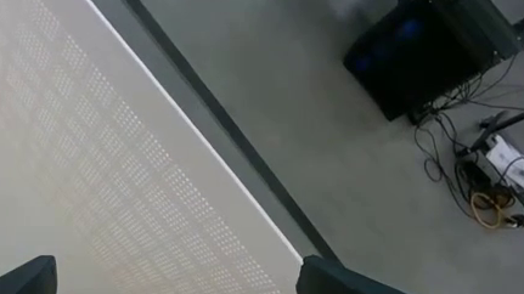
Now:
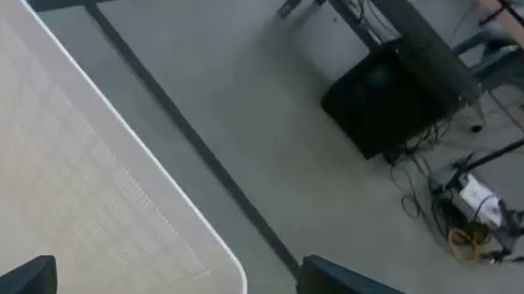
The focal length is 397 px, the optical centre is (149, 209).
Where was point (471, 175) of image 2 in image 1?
[499, 136]
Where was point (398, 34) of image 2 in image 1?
out of view
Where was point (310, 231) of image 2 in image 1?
[329, 197]
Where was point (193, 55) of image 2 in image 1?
[209, 10]
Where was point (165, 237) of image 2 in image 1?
[225, 246]
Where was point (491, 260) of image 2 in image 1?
[514, 224]
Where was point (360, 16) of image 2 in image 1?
out of view
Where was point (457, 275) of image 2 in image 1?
[478, 240]
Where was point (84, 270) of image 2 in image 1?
[120, 269]
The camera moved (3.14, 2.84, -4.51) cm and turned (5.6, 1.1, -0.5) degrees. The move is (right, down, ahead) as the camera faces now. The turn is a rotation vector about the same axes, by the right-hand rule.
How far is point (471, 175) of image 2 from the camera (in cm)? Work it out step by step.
Match in image 1: (499, 136)
Lens distortion: too large to triangulate
Depth by eye ≈ 236.3 cm
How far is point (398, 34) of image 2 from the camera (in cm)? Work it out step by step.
Match in image 1: out of view, so can't triangulate
Depth by eye ≈ 221.0 cm
